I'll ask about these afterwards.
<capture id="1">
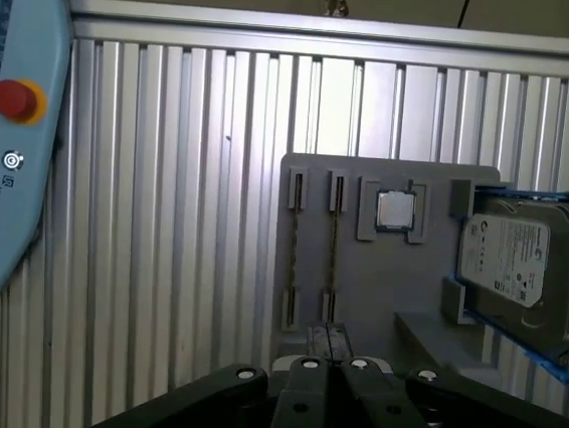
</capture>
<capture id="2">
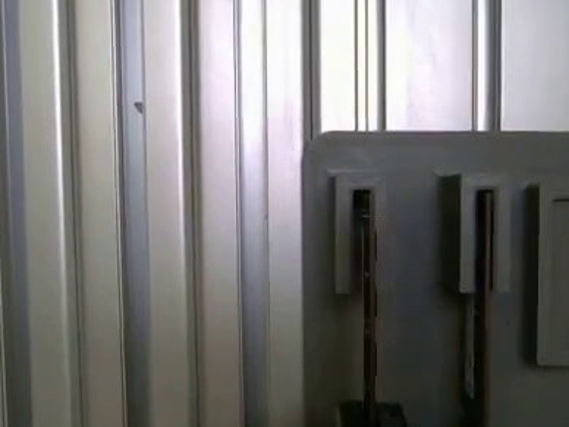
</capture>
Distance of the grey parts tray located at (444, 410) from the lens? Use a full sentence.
From where the picture was taken, the grey parts tray located at (444, 410) is about 18.5 centimetres away.

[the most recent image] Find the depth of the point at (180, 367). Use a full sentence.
Seen from the camera, the point at (180, 367) lies at a depth of 19.5 centimetres.

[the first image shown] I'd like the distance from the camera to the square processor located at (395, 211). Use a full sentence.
As far as I can tell, the square processor located at (395, 211) is 35.6 centimetres from the camera.

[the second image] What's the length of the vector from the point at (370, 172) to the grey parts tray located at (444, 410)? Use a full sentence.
The distance of the point at (370, 172) from the grey parts tray located at (444, 410) is about 8.2 centimetres.

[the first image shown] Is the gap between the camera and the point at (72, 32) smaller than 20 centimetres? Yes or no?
No

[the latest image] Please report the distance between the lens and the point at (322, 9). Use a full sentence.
The estimated depth of the point at (322, 9) from the camera is 19.3 centimetres.

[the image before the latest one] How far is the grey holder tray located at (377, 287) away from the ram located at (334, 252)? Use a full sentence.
Going straight from the grey holder tray located at (377, 287) to the ram located at (334, 252) covers 5.4 centimetres.

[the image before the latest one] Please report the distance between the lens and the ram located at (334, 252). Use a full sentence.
The ram located at (334, 252) is at a depth of 36.5 centimetres.

